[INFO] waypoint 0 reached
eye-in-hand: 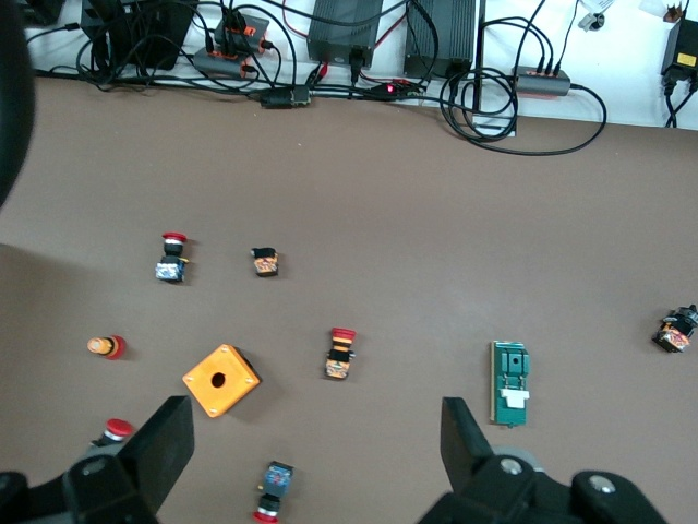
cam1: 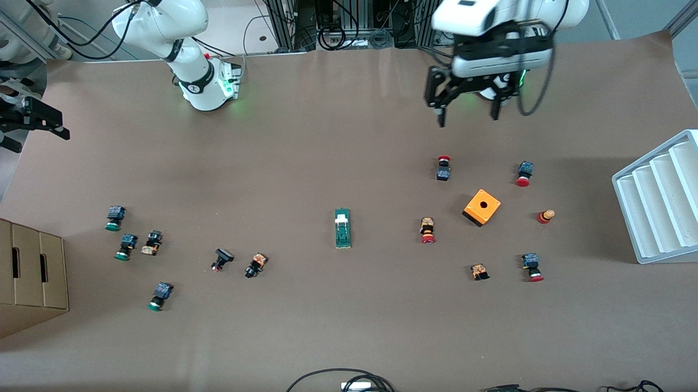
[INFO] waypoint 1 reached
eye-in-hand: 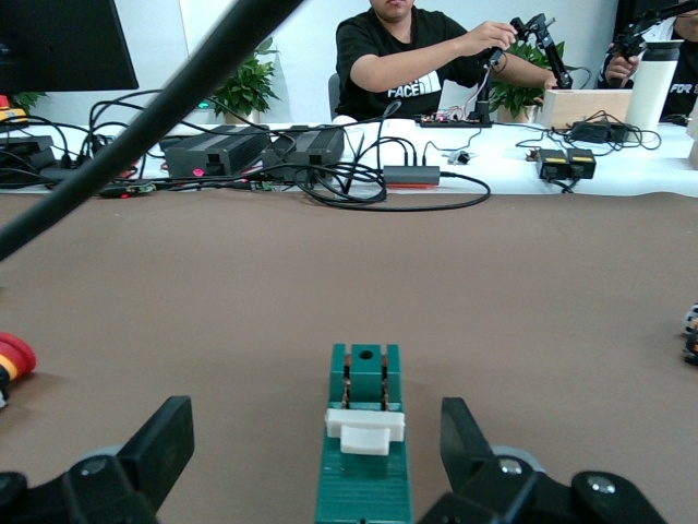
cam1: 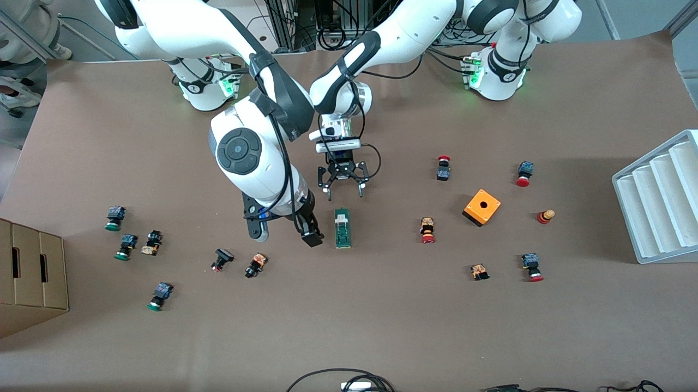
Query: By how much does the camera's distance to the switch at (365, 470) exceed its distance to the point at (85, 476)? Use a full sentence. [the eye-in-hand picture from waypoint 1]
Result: Subtracting the depth of the point at (85, 476) from that of the switch at (365, 470) gives 10.1 cm.
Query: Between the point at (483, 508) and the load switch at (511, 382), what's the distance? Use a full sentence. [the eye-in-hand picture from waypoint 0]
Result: The 3D distance between the point at (483, 508) and the load switch at (511, 382) comes to 58.8 cm.
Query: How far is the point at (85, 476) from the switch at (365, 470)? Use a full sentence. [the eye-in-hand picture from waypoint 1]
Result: Taking depth into account, the point at (85, 476) and the switch at (365, 470) are 13.3 cm apart.
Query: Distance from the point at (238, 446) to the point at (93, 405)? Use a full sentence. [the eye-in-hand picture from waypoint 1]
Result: A string stretched from the point at (93, 405) to the point at (238, 446) would measure 11.1 cm.
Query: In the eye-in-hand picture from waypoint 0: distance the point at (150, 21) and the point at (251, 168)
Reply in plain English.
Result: Straight-line distance, the point at (150, 21) to the point at (251, 168): 34.9 cm.
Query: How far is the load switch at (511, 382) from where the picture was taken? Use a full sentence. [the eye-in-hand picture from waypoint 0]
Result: The camera is separated from the load switch at (511, 382) by 62.0 cm.
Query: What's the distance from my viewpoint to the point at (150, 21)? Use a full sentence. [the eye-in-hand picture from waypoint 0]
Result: Looking through the camera, the point at (150, 21) is about 78.6 cm away.
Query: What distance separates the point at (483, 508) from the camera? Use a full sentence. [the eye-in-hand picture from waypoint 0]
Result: The camera sees the point at (483, 508) at a depth of 8.4 cm.
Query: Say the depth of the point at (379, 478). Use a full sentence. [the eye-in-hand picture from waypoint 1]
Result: The camera sees the point at (379, 478) at a depth of 19.9 cm.
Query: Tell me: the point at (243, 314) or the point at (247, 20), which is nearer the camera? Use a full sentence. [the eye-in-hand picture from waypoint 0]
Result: In the comparison between the point at (243, 314) and the point at (247, 20), the closer to the camera is the point at (243, 314).
